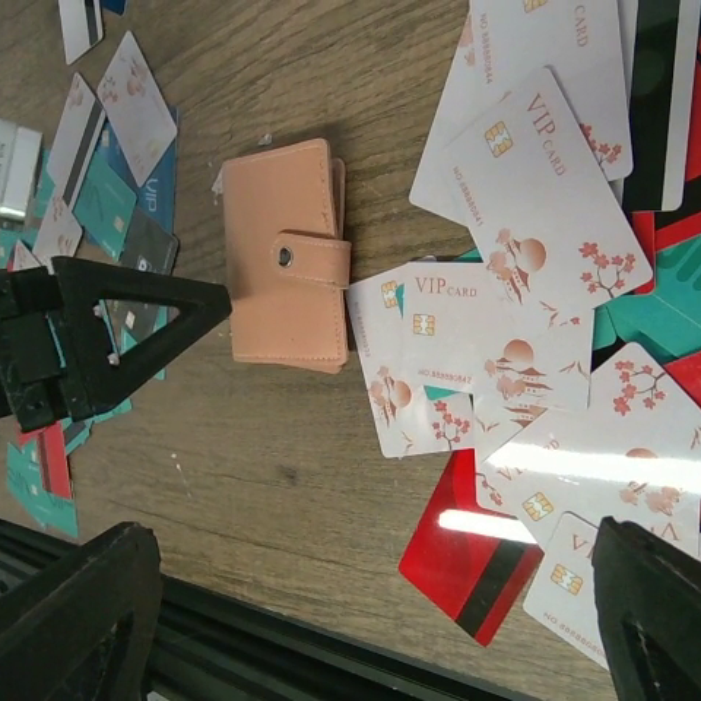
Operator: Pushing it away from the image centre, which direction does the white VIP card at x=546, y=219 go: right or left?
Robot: right
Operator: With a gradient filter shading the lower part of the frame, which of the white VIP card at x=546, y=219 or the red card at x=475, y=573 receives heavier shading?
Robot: the red card
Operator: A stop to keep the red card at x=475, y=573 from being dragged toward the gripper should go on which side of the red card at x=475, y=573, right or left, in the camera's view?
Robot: left
